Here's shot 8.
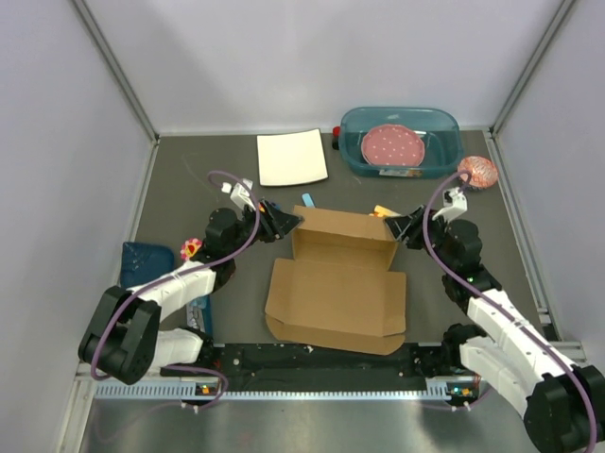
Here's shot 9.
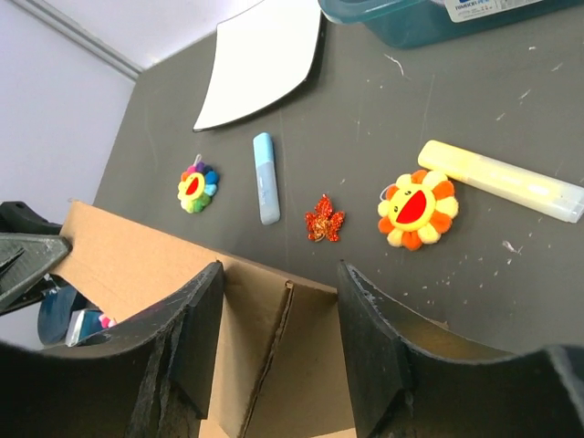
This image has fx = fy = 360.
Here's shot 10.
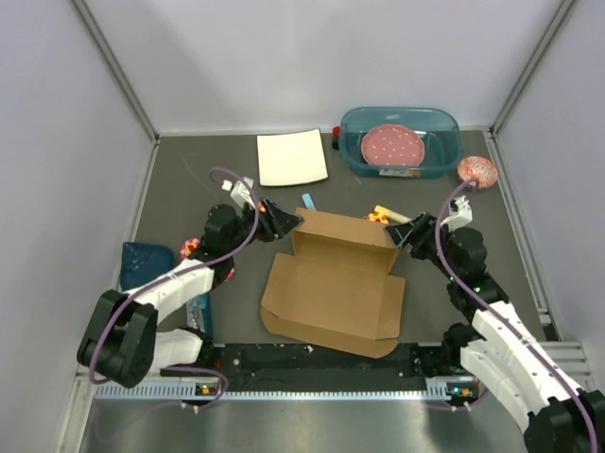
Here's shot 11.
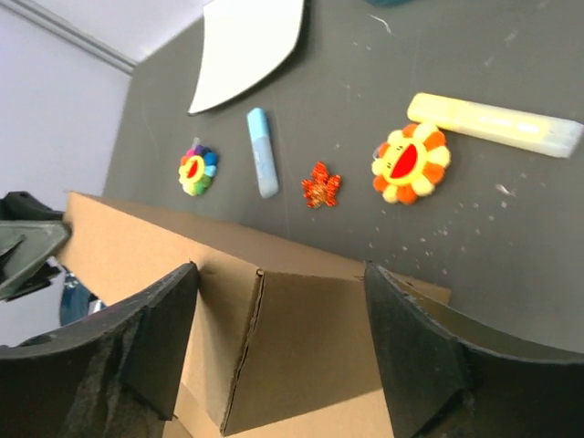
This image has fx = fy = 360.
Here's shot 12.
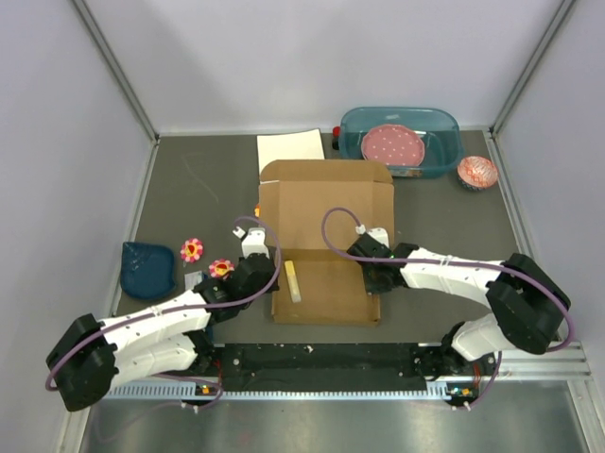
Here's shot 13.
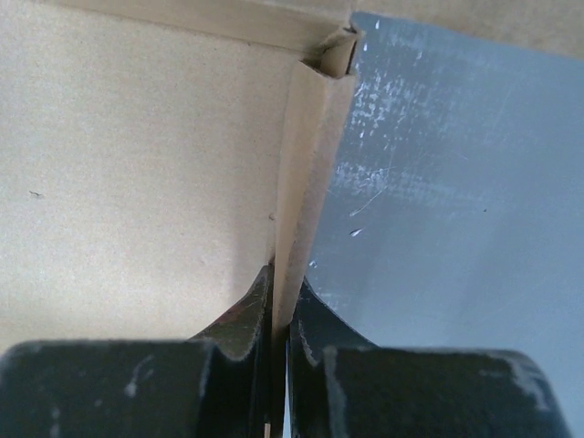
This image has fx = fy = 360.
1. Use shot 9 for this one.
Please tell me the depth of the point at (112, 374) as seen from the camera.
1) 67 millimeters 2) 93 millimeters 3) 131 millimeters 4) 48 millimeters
4)
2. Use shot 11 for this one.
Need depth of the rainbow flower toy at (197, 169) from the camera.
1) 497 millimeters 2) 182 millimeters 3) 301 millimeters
1)
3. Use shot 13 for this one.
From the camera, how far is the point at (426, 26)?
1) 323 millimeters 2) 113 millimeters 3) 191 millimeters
2)
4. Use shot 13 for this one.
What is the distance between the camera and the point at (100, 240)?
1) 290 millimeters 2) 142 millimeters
2)
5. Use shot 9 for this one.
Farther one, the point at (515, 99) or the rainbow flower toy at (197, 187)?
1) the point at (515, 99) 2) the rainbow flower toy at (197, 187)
2)
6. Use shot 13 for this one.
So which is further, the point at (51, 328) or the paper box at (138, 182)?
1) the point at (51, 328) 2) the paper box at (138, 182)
1)
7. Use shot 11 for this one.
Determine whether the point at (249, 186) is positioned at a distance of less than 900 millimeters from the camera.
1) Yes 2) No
1)
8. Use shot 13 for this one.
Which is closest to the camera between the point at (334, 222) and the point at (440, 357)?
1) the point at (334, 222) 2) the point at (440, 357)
2)
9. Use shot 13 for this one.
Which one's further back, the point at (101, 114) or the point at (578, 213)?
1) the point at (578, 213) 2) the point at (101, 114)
1)
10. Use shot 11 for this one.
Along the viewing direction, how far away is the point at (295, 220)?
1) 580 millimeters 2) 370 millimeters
2)
